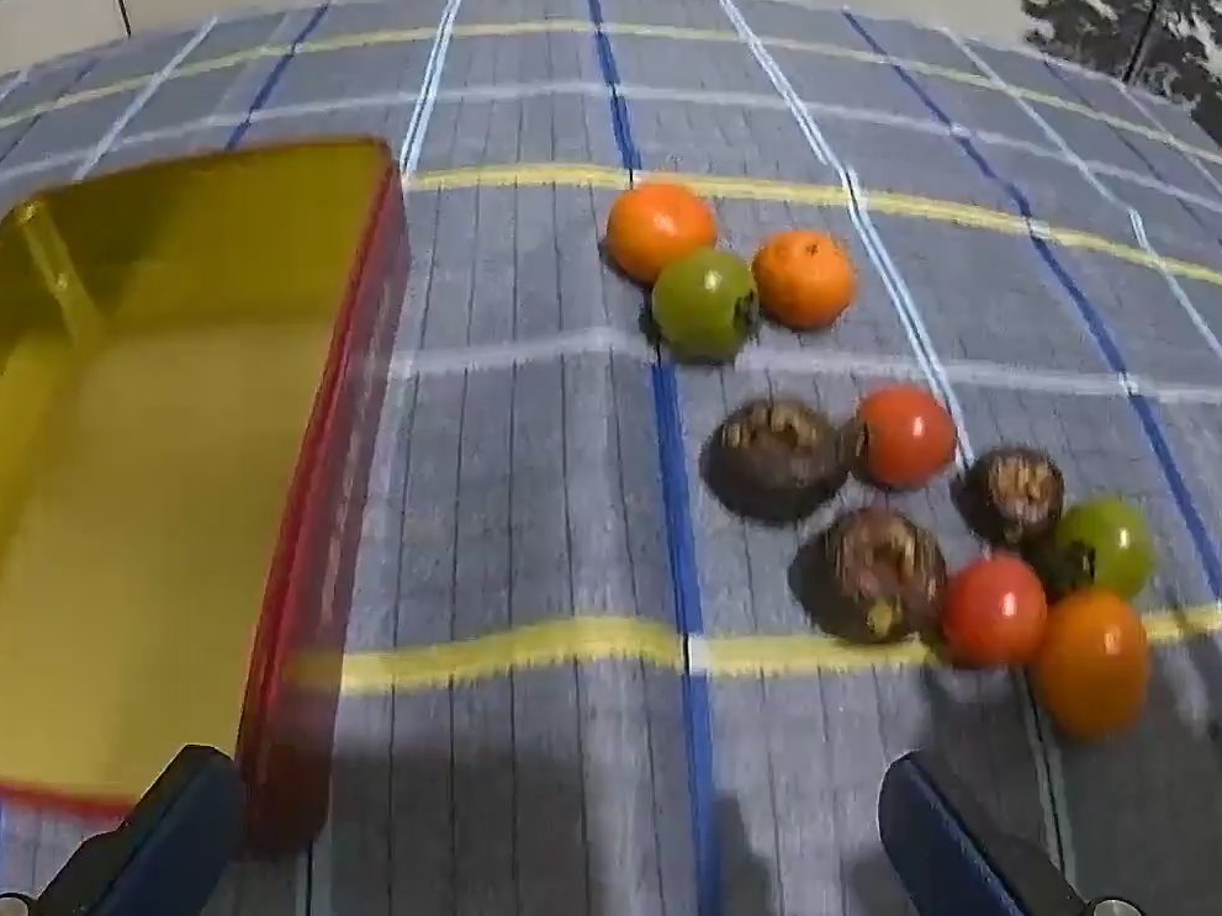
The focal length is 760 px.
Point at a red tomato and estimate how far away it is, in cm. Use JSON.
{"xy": [996, 607], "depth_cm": 17.2}
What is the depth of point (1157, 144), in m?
0.418
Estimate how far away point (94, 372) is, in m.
0.248
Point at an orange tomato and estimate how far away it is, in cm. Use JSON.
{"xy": [1093, 667], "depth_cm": 16.0}
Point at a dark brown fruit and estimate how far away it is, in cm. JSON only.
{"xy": [777, 456], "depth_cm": 20.1}
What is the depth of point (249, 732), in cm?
13.1
